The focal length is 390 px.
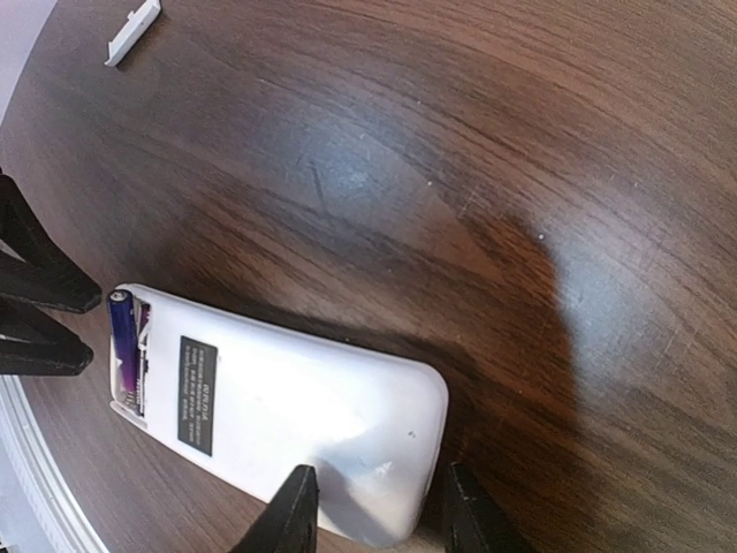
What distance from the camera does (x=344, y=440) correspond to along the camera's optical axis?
0.297 feet

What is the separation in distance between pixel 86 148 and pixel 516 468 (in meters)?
0.27

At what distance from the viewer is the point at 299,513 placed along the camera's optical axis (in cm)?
7.2

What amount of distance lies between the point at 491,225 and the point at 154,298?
0.11 metres

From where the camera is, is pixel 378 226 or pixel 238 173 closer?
pixel 378 226

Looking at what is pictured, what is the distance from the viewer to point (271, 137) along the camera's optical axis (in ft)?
0.42

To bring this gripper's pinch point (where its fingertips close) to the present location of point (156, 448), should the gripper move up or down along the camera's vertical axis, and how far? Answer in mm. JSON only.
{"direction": "down", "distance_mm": 24}

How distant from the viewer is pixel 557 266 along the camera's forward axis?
0.296 ft

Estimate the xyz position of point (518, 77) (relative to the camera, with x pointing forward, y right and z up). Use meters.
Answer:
(0.096, 0.041, 0.055)

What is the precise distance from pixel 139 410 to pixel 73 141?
19.9 cm

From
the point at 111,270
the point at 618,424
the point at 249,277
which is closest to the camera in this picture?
the point at 618,424

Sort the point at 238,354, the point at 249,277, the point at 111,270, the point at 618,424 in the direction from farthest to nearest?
the point at 111,270 > the point at 249,277 > the point at 238,354 > the point at 618,424

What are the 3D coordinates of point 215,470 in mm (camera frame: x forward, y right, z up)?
(107, -50, -63)

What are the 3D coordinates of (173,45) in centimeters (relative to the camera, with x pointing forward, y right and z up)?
(16.0, -10.4, 11.8)

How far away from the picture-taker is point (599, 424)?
0.272 feet

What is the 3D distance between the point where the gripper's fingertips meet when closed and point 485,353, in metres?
0.04

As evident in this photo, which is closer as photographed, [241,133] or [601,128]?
[601,128]

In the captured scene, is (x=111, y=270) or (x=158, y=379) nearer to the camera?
(x=158, y=379)

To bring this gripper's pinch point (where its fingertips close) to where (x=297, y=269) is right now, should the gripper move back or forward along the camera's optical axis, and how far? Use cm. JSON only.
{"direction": "forward", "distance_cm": 2.7}

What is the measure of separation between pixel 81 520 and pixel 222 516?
0.581ft

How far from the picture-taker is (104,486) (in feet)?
0.55

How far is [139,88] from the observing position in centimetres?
16.8

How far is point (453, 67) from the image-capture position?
0.339 feet

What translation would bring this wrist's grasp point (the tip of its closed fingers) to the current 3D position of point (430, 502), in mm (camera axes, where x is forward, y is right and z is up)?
(6, 14, -11)

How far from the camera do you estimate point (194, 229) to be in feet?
0.46

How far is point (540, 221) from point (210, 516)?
6.44 inches
